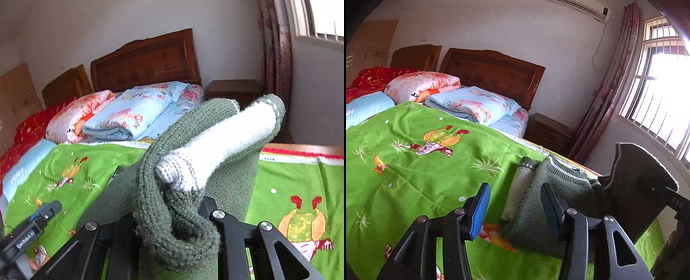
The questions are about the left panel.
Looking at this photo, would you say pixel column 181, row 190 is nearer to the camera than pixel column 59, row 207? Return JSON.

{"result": true}

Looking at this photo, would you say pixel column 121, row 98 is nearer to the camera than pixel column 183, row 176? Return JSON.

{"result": false}

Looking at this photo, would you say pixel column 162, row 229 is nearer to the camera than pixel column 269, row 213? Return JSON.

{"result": true}

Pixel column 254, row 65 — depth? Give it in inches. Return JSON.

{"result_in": 51.3}

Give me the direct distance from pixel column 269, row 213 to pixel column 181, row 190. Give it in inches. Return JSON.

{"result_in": 8.9}

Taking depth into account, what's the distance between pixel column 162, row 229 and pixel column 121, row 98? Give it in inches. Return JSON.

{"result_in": 51.6}

